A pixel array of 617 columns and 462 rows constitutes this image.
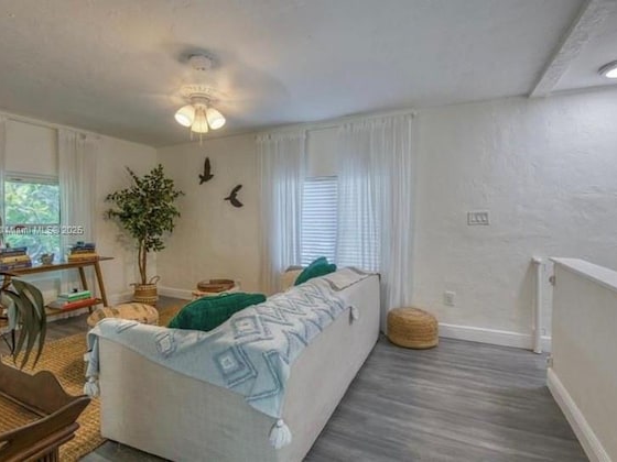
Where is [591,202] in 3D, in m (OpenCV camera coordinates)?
(2.41, -0.24, 2.88)

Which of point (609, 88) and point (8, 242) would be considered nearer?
point (609, 88)

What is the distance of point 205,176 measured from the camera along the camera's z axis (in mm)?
4604

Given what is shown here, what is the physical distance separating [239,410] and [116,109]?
3.23 m

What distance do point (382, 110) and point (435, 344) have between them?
2394 millimetres

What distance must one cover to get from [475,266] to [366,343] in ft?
4.49

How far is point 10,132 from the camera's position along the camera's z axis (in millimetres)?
3408

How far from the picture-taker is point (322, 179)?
12.7ft

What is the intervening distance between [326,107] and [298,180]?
0.93 m

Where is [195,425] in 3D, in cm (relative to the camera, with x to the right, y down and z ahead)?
(-52, 90, 149)

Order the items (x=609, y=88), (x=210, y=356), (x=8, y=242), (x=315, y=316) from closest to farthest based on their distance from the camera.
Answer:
(x=210, y=356) → (x=315, y=316) → (x=609, y=88) → (x=8, y=242)

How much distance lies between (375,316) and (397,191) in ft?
4.20

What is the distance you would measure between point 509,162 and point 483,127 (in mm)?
413

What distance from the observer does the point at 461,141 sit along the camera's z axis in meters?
3.26

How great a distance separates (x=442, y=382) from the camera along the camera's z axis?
247 cm

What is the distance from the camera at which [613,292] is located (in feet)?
5.07

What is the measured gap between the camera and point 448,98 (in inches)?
123

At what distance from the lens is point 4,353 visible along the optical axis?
9.46ft

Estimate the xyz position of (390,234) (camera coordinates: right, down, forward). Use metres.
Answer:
(0.85, 0.04, 3.45)

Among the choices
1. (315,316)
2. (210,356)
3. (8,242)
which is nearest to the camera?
(210,356)

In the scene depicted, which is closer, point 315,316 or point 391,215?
point 315,316

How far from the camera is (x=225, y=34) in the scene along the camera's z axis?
199 cm
